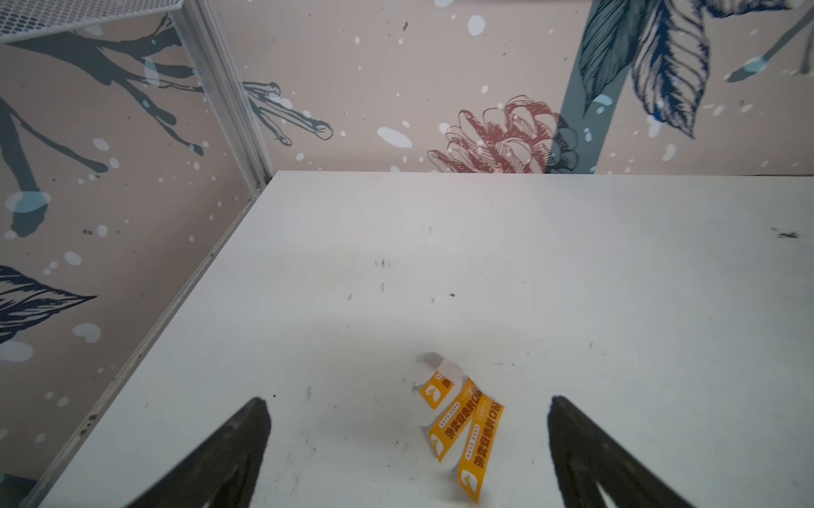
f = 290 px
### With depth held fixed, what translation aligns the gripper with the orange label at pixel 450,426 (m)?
0.039 m to the right, then 0.148 m down

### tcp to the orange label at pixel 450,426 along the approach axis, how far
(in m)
0.091 m

